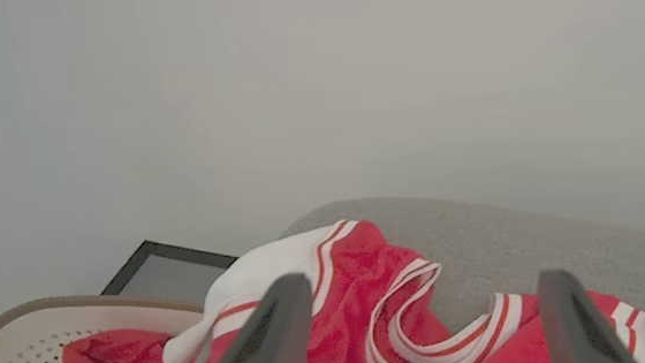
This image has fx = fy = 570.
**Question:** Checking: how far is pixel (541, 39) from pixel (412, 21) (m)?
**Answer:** 0.111 metres

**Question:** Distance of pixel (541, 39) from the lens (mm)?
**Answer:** 450 millimetres

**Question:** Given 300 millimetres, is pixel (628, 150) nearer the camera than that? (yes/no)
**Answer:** no

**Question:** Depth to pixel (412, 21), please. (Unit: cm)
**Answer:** 48.5 centimetres

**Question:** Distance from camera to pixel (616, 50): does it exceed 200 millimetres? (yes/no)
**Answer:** yes

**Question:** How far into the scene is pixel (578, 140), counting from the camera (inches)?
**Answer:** 19.7 inches

